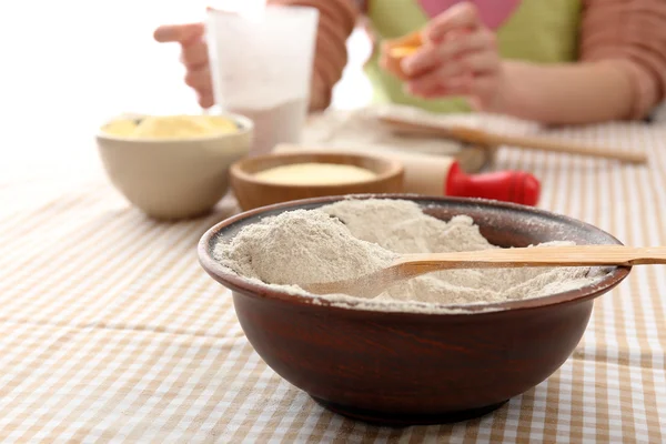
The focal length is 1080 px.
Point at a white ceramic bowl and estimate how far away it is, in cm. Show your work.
Pixel: (174, 169)
Edges: (109, 177), (248, 152)
Apparent span = √((248 − 109)² + (177 − 152)²) = 141 px
Real span ≈ 10.6 cm
Depth = focal length × real span ÷ apparent span = 1080 × 10.6 ÷ 141 = 81.2 cm
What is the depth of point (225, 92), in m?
0.94
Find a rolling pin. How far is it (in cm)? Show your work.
Pixel: (448, 177)
Edges: (278, 145), (537, 194)
Apparent span = √((537 − 278)² + (194 − 145)²) = 264 px
Real span ≈ 19.8 cm
Depth = focal length × real span ÷ apparent span = 1080 × 19.8 ÷ 264 = 81.0 cm
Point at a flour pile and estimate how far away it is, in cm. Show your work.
Pixel: (377, 245)
Edges: (218, 245), (601, 275)
Apparent span = √((601 − 218)² + (275 − 245)²) = 384 px
Real span ≈ 20.5 cm
Depth = focal length × real span ÷ apparent span = 1080 × 20.5 ÷ 384 = 57.7 cm
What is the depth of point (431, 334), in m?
0.52
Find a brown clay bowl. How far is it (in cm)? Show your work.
Pixel: (419, 342)
Edges: (249, 339), (628, 272)
Apparent span = √((628 − 249)² + (339 − 272)²) = 385 px
Real span ≈ 18.7 cm
Depth = focal length × real span ÷ apparent span = 1080 × 18.7 ÷ 385 = 52.5 cm
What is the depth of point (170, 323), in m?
0.66
